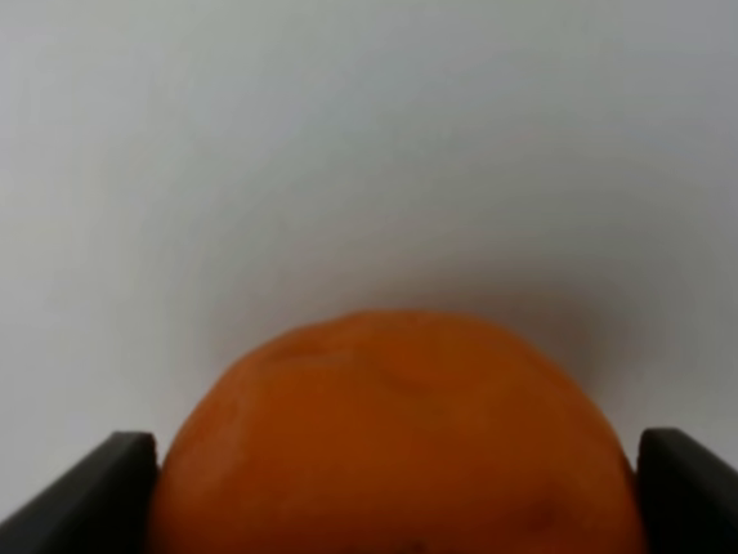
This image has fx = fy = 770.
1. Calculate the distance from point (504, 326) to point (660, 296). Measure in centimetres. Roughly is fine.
about 3 cm
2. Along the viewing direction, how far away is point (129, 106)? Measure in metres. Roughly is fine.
about 0.13 m
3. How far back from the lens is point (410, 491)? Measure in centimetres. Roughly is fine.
about 9 cm
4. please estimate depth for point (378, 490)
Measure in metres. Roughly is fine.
about 0.09 m
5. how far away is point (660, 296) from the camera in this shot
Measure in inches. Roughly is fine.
about 5 in
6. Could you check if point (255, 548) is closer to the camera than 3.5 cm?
no
